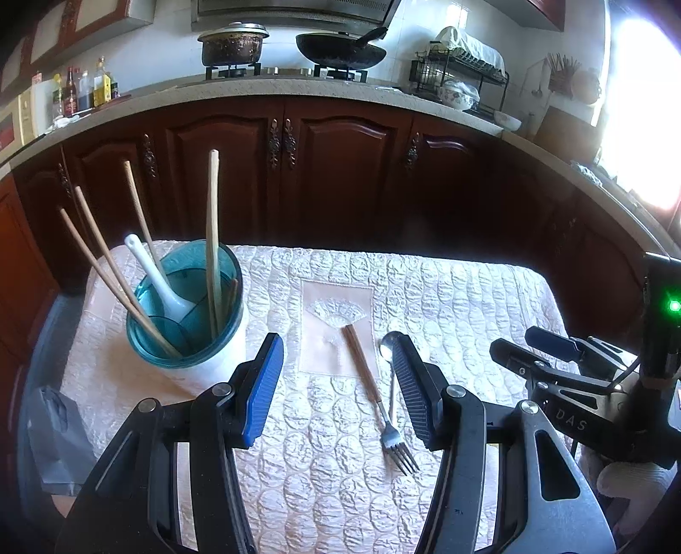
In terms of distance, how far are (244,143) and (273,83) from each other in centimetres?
19.7

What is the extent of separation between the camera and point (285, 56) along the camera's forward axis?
0.854 metres

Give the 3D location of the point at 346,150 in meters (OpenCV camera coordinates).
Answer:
(0.030, -0.394, 0.736)

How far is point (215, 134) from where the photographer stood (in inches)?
23.86

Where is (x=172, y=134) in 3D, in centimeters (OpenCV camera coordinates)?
(-47.3, -41.7, 56.0)

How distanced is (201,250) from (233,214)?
25.19 inches

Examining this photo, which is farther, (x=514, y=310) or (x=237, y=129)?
(x=237, y=129)

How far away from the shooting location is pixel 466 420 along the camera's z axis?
0.205 feet

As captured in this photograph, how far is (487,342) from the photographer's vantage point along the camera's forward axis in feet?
1.164

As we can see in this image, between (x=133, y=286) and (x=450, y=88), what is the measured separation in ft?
4.230

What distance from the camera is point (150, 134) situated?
0.533 meters

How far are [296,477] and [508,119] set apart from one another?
145.9 centimetres

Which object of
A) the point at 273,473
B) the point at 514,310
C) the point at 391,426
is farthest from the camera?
the point at 514,310

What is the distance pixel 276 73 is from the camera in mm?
617

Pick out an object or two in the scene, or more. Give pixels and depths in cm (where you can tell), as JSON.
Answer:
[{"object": "pot", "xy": [232, 45]}, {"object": "wooden handle", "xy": [375, 392], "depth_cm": 28.2}, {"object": "grey bag", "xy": [55, 435]}, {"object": "metal spoon", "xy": [387, 355]}, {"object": "teal insert", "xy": [200, 337], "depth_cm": 23.1}, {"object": "wok", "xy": [341, 51]}]

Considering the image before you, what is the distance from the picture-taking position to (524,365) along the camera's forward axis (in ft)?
0.438

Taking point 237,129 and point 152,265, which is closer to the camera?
point 152,265

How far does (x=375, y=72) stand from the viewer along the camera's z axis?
0.988 m
